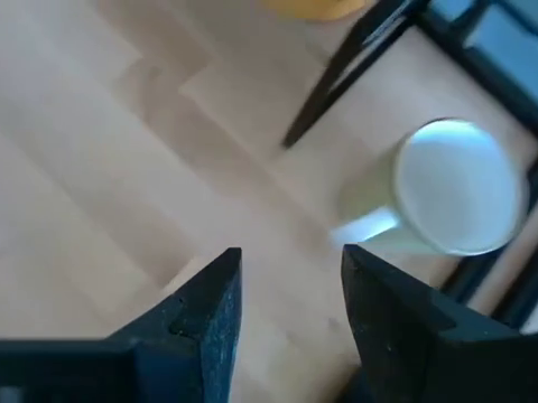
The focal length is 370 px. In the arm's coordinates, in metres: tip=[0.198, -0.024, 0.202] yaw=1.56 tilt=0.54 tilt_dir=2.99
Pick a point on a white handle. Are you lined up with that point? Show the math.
White handle: pixel (356, 231)
Spot straight below the gripper: (250, 268)
Error right in the image: about 0.067 m
Error up in the image: about 0.025 m
Image right, in the arm's axes = (cos(yaw), sin(yaw)) = (cos(1.56), sin(1.56)) = (0.011, 1.000)
Image up, in the arm's axes = (-sin(yaw), cos(yaw)) = (-1.000, 0.011)
Move = error right * image right + error up * image up = 0.067 * (0.011, 1.000) + 0.025 * (-1.000, 0.011) = (-0.024, 0.067) m
Target = tip + move = (0.198, -0.024) + (-0.024, 0.067) = (0.174, 0.043) m
Distance to move = sqrt((-0.024)^2 + 0.067^2) = 0.071 m
Lined up (within 0.02 m)? 0.071 >= 0.02, so no
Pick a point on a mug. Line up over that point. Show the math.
Mug: pixel (434, 202)
Spot straight below the gripper: (250, 268)
Error right in the image: about 0.111 m
Error up in the image: about 0.041 m
Image right, in the arm's axes = (cos(yaw), sin(yaw)) = (cos(1.56), sin(1.56)) = (0.011, 1.000)
Image up, in the arm's axes = (-sin(yaw), cos(yaw)) = (-1.000, 0.011)
Move = error right * image right + error up * image up = 0.111 * (0.011, 1.000) + 0.041 * (-1.000, 0.011) = (-0.040, 0.111) m
Target = tip + move = (0.198, -0.024) + (-0.040, 0.111) = (0.158, 0.087) m
Distance to move = sqrt((-0.040)^2 + 0.111^2) = 0.118 m
Lined up already (within 0.02 m)? 0.118 >= 0.02, so no
